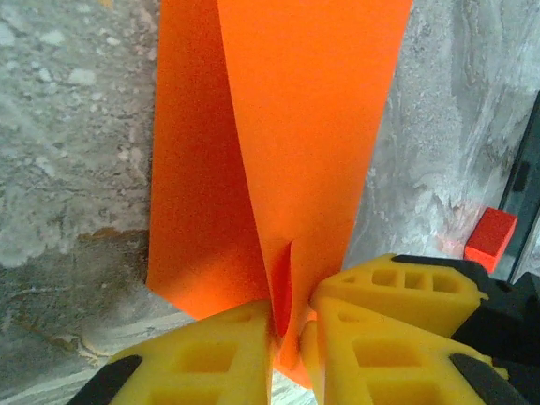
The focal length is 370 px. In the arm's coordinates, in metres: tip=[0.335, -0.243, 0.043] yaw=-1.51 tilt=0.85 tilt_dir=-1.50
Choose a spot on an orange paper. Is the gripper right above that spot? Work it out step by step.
Orange paper: pixel (263, 144)
Spot straight below the gripper: (249, 288)
Offset right in the image ≈ 0.014 m
Offset up in the image ≈ 0.037 m
Image right, in the arm's axes = (cos(yaw), sin(yaw)) = (cos(-1.51), sin(-1.51)) = (0.061, -0.998)
Image up, in the arm's axes = (-sin(yaw), cos(yaw)) = (0.998, 0.061)
Move = offset right × image right + offset up × image up = 0.014 × (0.061, -0.998) + 0.037 × (0.998, 0.061) = (0.038, -0.012) m
New position = tip + move = (0.335, -0.243) + (0.038, -0.012) = (0.373, -0.255) m
Distance to move = √(0.038² + (-0.012)²) = 0.040 m
Lined up (within 0.02 m)? 0.040 ≥ 0.02, so no
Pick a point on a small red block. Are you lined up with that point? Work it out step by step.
Small red block: pixel (488, 240)
Spot straight below the gripper: (249, 288)
Offset right in the image ≈ 0.313 m
Offset up in the image ≈ -0.144 m (as if seen from straight overhead; perspective puts the point's pixel above the landing spot)
Image right, in the arm's axes = (cos(yaw), sin(yaw)) = (cos(-1.51), sin(-1.51)) = (0.061, -0.998)
Image up, in the arm's axes = (-sin(yaw), cos(yaw)) = (0.998, 0.061)
Move = offset right × image right + offset up × image up = 0.313 × (0.061, -0.998) + (-0.144) × (0.998, 0.061) = (-0.125, -0.321) m
New position = tip + move = (0.335, -0.243) + (-0.125, -0.321) = (0.210, -0.564) m
Distance to move = √((-0.125)² + (-0.321)²) = 0.344 m
Lined up (within 0.02 m)? 0.344 ≥ 0.02, so no
